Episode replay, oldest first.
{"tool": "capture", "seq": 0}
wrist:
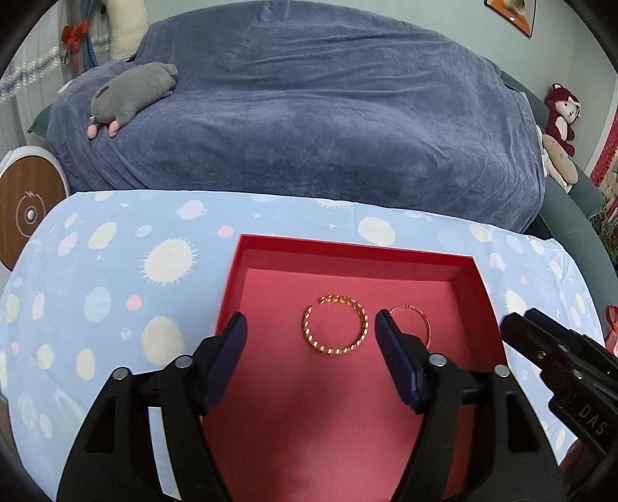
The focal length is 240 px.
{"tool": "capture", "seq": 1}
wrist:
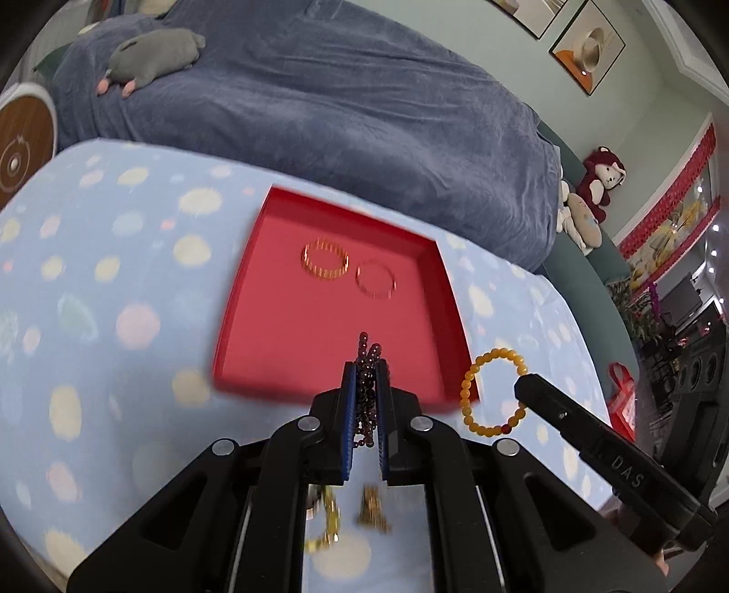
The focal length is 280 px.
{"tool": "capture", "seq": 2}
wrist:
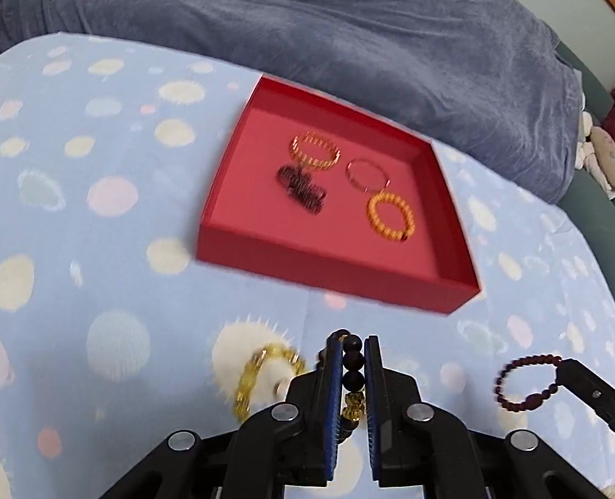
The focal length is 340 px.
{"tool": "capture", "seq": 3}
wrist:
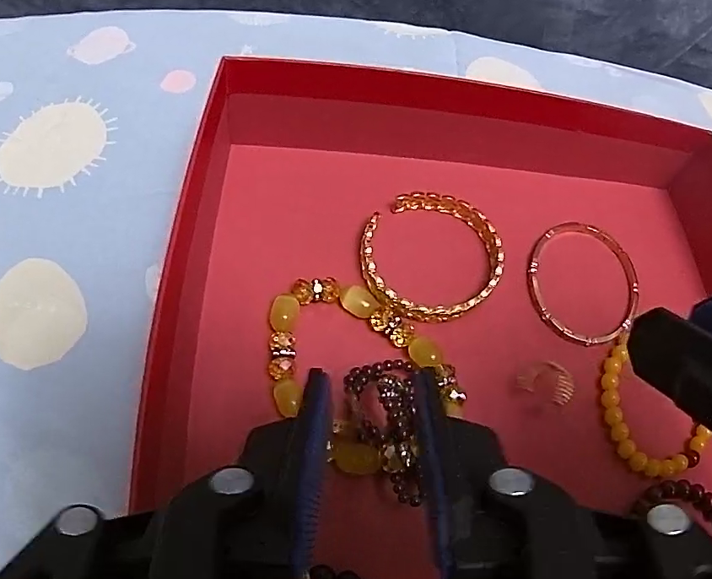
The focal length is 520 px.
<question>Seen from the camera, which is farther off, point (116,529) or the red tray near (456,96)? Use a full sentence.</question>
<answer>Of point (116,529) and the red tray near (456,96), the one with the larger depth is the red tray near (456,96).</answer>
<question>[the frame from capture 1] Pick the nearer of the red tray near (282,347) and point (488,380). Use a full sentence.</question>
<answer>In the depth comparison of the red tray near (282,347) and point (488,380), the closer one is the red tray near (282,347).</answer>
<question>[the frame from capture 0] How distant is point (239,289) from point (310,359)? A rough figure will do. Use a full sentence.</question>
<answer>Point (310,359) and point (239,289) are 9 cm apart.</answer>
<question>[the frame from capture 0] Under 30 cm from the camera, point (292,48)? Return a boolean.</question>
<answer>false</answer>
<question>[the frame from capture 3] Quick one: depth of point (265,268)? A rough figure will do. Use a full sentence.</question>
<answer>Looking through the camera, point (265,268) is about 20 cm away.</answer>
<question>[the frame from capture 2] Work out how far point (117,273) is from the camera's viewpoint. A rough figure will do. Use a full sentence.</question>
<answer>Point (117,273) appears at a camera distance of 22 cm.</answer>
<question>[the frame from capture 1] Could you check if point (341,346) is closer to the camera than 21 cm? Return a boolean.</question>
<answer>false</answer>
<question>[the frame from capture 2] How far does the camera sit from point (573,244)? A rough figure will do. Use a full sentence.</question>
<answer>The scene depth at point (573,244) is 57 cm.</answer>
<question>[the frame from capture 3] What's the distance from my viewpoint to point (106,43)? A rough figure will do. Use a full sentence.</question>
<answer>Point (106,43) sits 26 cm from the camera.</answer>
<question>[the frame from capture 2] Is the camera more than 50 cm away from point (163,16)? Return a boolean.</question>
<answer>true</answer>
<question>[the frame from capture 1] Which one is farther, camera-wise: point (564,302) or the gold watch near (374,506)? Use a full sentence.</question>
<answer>For point (564,302) versus the gold watch near (374,506), the deeper object is point (564,302).</answer>
